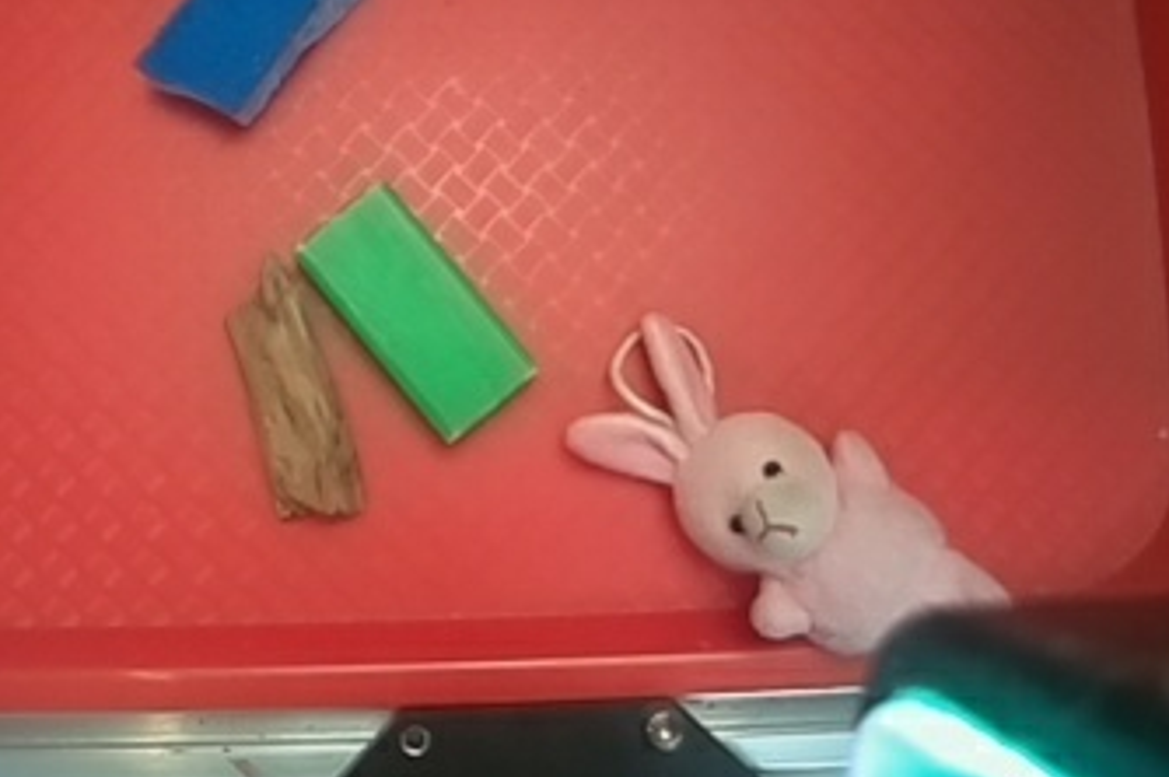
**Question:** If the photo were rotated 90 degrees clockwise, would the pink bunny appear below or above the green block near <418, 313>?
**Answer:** below

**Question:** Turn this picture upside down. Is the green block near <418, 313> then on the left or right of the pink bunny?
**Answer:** right

